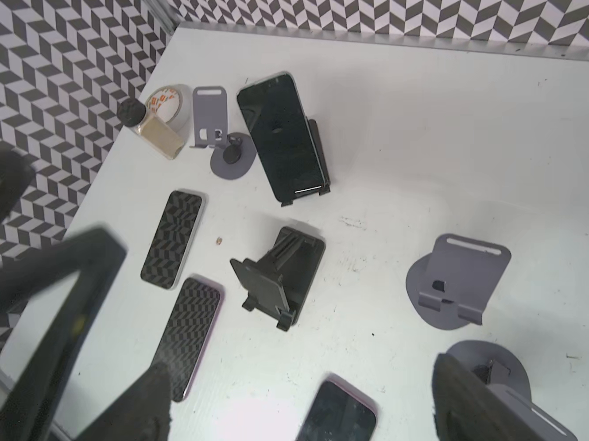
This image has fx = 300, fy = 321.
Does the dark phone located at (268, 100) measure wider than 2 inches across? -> Yes.
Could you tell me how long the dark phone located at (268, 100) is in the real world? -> 5.6 inches.
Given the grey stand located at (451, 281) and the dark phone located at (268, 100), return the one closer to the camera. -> The grey stand.
